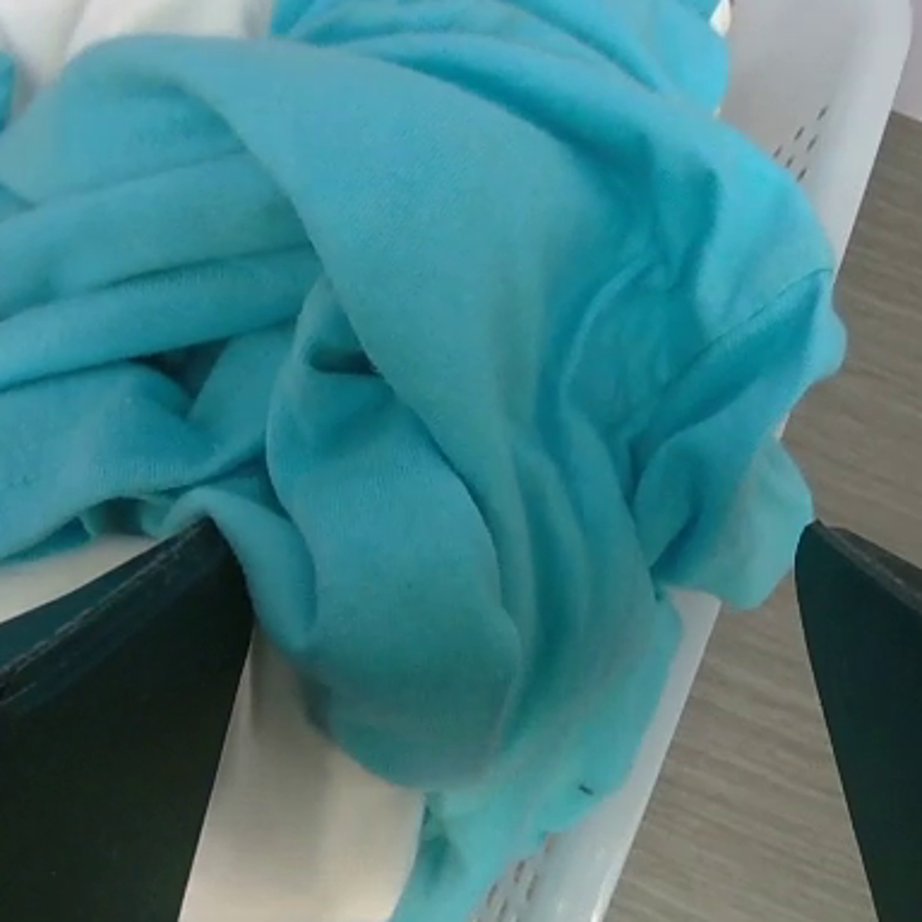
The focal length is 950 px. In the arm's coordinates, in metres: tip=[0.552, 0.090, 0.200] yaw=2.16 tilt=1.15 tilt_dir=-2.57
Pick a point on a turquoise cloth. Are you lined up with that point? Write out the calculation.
Turquoise cloth: pixel (414, 286)
Going straight down, the gripper lands at: (525, 538)
Gap right in the picture ≈ -0.017 m
Gap up in the picture ≈ 0.034 m
Picture right, in the arm's axes = (cos(yaw), sin(yaw)) = (cos(2.16), sin(2.16)) = (-0.556, 0.831)
Picture up, in the arm's axes = (-sin(yaw), cos(yaw)) = (-0.831, -0.556)
Move = gap right × picture right + gap up × picture up = -0.017 × (-0.556, 0.831) + 0.034 × (-0.831, -0.556) = (-0.019, -0.033) m
New position = tip + move = (0.552, 0.090) + (-0.019, -0.033) = (0.533, 0.057) m
Length of the move = √((-0.019)² + (-0.033)²) = 0.038 m
Lined up (within 0.02 m)? 0.038 ≥ 0.02, so no
